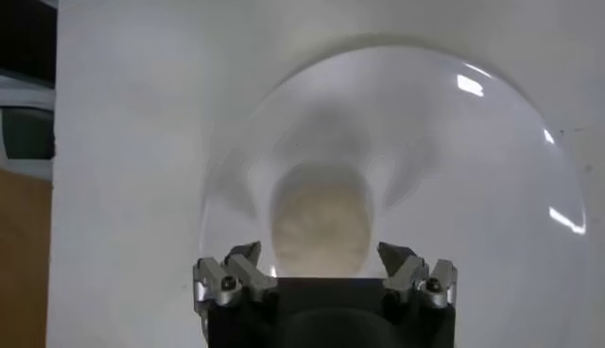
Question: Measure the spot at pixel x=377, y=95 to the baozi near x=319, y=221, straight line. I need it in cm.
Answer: 11.3 cm

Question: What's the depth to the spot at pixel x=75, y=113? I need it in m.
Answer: 0.257 m

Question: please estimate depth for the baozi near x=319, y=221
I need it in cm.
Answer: 25.8 cm

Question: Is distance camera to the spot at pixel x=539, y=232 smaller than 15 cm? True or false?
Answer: false

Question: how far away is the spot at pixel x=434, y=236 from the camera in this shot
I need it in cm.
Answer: 26.5 cm

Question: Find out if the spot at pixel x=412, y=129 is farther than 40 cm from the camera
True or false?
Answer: false

